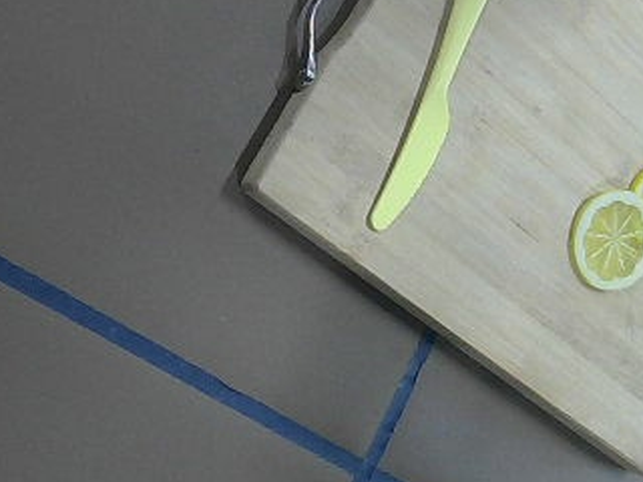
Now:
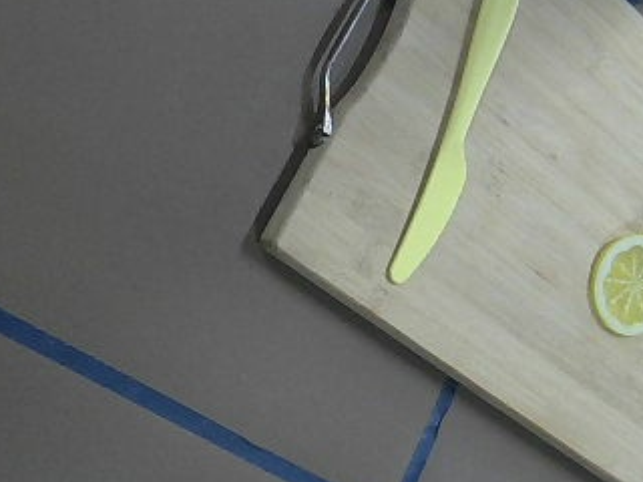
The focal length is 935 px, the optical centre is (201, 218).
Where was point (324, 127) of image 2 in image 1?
[308, 71]
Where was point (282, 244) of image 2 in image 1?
[263, 186]
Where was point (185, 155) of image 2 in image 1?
[167, 95]
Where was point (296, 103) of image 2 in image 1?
[280, 47]
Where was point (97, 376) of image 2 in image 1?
[74, 314]
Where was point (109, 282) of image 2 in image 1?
[88, 220]
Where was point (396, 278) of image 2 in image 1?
[377, 225]
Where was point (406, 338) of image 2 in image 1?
[386, 286]
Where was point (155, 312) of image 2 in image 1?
[134, 252]
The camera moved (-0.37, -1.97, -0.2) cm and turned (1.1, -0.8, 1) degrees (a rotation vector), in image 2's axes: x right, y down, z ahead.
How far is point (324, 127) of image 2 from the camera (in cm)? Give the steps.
Same point in image 1: (308, 71)
Lens distortion: small
Without the rotation = (308, 71) rotated by (-1.1, 0.8, -1) degrees = (318, 87)
Parallax in y = 87 - 127 = -40 px
Pixels from centre = 87 - 218 = -131 px
Depth = (focal length * move down - pixels from centre * move ahead) / parallax = (935 * (-1.97) - (-131) * (-0.2)) / (-40) = (-1841.95 - 26.2) / (-40) = -1868.15 / (-40) = 46.7 cm
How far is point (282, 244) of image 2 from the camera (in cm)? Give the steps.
Same point in image 1: (263, 186)
Lens distortion: small
Without the rotation = (263, 186) rotated by (-1.1, 0.8, -1) degrees = (276, 203)
Parallax in y = 203 - 244 = -41 px
Pixels from centre = 203 - 218 = -15 px
Depth = (focal length * move down - pixels from centre * move ahead) / parallax = (935 * (-1.97) - (-15) * (-0.2)) / (-41) = (-1841.95 - 3) / (-41) = -1844.95 / (-41) = 45.0 cm
